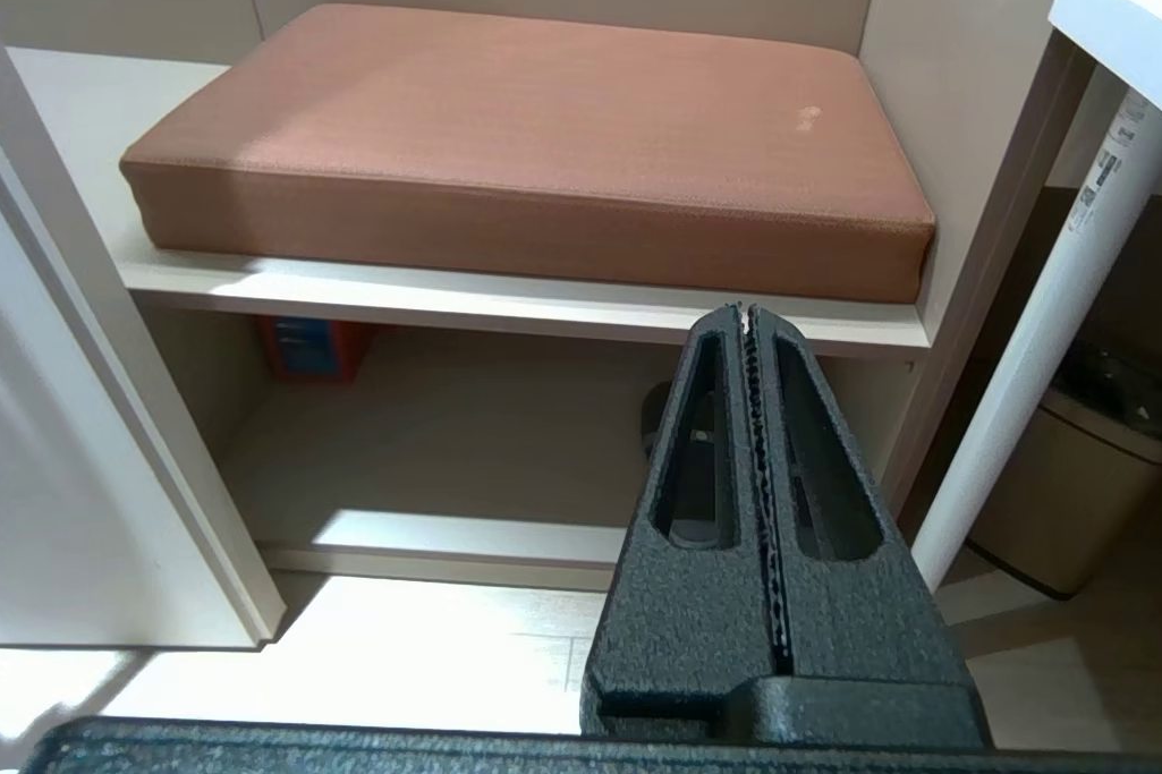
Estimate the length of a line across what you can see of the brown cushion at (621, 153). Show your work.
True size ≈ 65.8 cm
Endpoints: (162, 119), (913, 176)
Size in pixels = √((913 − 162)² + (176 − 119)²) = 753 px
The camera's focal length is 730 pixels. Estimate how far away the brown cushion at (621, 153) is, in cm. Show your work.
Depth = focal length × true size / size in pixels = 730 × 65.8 / 753 = 63.8 cm
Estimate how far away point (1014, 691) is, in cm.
83.3
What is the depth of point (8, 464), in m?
0.599
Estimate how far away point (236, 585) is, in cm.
72.8
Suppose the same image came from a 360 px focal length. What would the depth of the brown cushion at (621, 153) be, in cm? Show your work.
Depth = focal length × true size / size in pixels = 360 × 65.8 / 753 = 31.5 cm
